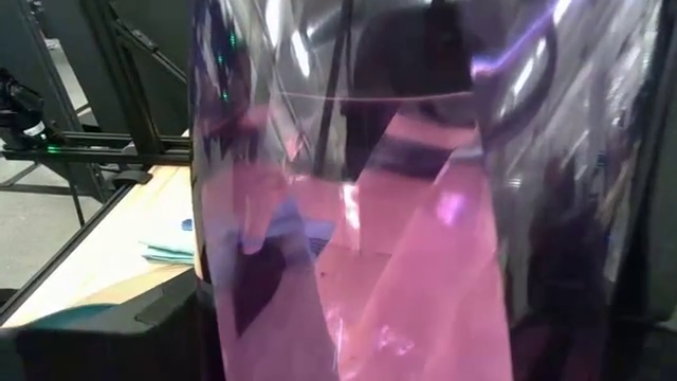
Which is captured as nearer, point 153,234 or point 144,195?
point 153,234

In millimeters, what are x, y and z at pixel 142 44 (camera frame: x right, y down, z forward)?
(-291, -217, 498)

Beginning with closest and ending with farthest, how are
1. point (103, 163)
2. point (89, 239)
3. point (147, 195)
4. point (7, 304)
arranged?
point (7, 304)
point (89, 239)
point (147, 195)
point (103, 163)

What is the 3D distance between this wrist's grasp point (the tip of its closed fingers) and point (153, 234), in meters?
0.46

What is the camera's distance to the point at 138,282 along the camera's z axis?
412 millimetres

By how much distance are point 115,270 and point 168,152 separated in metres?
0.27

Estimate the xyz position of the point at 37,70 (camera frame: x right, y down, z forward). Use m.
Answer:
(-1.134, -0.459, 1.273)

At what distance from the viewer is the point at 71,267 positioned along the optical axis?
430mm

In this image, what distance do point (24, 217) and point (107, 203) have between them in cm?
162.7

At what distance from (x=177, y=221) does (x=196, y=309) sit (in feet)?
1.57

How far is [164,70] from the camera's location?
51.5 centimetres

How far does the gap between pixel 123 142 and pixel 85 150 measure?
0.208 feet

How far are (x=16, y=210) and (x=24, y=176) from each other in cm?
38.1

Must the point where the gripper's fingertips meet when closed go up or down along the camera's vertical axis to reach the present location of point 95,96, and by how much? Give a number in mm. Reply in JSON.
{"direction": "up", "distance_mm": 393}

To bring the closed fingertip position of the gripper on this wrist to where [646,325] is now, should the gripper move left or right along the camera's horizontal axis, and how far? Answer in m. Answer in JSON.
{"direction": "right", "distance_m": 0.042}

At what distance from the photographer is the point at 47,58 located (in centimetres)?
128.3

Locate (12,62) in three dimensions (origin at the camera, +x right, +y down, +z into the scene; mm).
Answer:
(-1194, -473, 1239)

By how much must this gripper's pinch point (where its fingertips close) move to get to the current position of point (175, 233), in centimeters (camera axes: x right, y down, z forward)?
(-24.1, 3.8, 36.7)

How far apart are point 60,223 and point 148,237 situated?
157.5 cm

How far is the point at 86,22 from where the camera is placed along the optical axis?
0.47 metres

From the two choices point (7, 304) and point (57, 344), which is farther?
point (7, 304)

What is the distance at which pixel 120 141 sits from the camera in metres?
0.66

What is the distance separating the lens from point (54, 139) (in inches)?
25.73

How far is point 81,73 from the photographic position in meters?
1.28

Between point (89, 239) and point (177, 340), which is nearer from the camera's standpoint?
point (177, 340)

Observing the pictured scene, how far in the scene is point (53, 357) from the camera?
0.04m

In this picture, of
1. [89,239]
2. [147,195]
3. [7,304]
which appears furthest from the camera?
[147,195]
